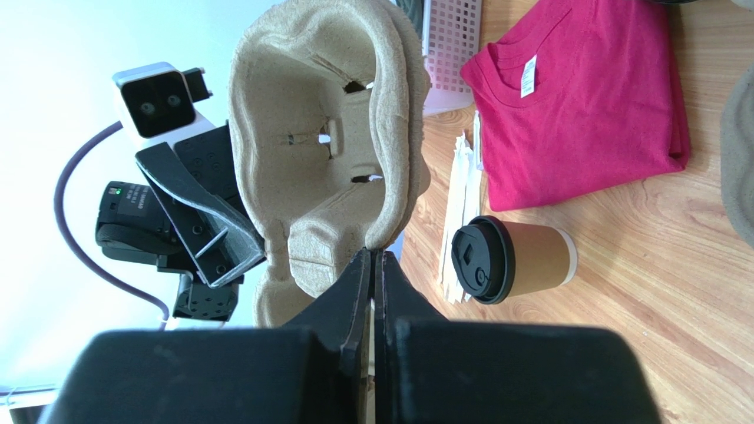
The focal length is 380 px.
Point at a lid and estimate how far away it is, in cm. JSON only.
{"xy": [483, 257], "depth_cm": 36.3}
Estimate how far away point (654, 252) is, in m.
0.305
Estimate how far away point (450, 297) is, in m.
0.635
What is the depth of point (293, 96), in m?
0.176
